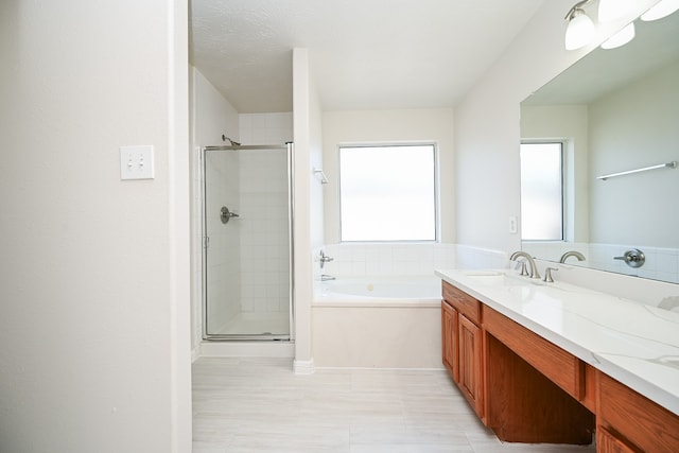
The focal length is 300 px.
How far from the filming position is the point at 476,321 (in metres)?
1.59

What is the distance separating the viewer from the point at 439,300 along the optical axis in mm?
2285

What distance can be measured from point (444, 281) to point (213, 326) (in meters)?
2.04

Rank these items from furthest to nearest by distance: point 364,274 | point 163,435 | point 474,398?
point 364,274
point 474,398
point 163,435

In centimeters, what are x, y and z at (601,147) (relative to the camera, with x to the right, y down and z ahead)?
(125, -38, 144)

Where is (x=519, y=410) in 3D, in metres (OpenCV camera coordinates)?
(0.89, 0.91, 1.50)

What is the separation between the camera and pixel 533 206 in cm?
193

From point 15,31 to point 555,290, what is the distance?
2624 mm

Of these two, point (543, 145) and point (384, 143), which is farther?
point (384, 143)

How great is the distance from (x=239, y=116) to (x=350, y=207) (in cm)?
171

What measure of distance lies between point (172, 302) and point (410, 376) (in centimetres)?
177

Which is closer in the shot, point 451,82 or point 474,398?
point 474,398

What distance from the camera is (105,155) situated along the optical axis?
44.9 inches

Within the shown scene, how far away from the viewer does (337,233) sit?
3.55m

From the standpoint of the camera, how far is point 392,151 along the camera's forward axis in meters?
3.61

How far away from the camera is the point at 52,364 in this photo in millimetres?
1171

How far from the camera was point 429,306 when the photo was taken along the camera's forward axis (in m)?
2.29

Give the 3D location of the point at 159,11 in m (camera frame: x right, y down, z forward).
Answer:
(-0.67, -0.81, 1.12)

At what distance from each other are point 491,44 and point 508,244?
1.48 meters

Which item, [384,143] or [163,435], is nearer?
[163,435]

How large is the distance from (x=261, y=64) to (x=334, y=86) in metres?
0.71

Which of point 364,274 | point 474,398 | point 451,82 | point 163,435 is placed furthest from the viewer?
point 364,274

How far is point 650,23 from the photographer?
1186 millimetres
